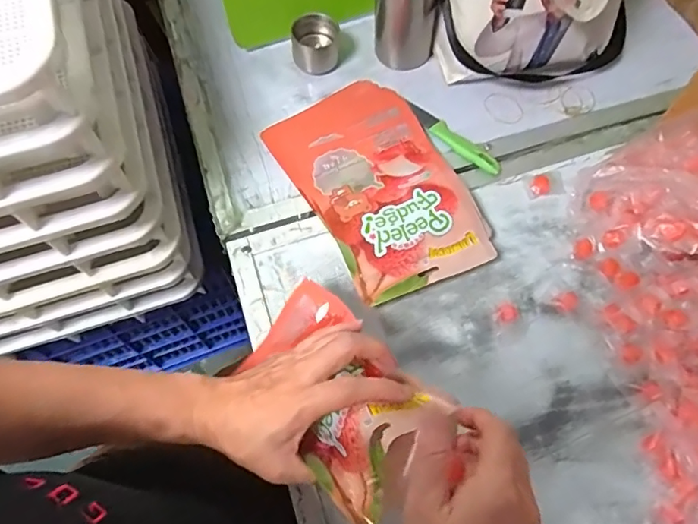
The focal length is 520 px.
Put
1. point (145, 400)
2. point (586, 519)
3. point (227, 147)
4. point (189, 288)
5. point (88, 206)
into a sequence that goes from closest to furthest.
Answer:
point (145, 400)
point (586, 519)
point (88, 206)
point (227, 147)
point (189, 288)

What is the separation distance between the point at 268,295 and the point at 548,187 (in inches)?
13.81

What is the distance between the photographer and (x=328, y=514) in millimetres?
475

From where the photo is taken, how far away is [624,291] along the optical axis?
0.55 metres

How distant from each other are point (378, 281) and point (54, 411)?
312 millimetres

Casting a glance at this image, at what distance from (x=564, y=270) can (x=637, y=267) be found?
0.253ft

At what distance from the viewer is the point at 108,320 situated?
2.448 ft

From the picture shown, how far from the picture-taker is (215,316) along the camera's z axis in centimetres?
102.3

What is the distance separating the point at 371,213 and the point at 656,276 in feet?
1.02

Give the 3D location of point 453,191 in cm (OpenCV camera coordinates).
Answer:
(11.7, -7.9, 58.2)

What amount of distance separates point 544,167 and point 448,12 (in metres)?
0.22

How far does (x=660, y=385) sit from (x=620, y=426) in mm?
55

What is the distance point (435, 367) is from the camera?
0.53 meters

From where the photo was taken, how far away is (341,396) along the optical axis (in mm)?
373

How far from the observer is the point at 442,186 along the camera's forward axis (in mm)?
585

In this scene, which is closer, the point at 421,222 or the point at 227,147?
the point at 421,222

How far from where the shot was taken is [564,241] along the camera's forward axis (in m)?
0.59

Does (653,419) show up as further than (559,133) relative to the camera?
No

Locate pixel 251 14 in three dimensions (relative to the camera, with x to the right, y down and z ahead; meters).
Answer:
(-0.129, -0.327, 0.686)

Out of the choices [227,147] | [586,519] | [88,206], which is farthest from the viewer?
[227,147]

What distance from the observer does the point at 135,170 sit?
0.54 m

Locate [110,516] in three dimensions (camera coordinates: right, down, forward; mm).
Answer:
(-126, 135, 274)
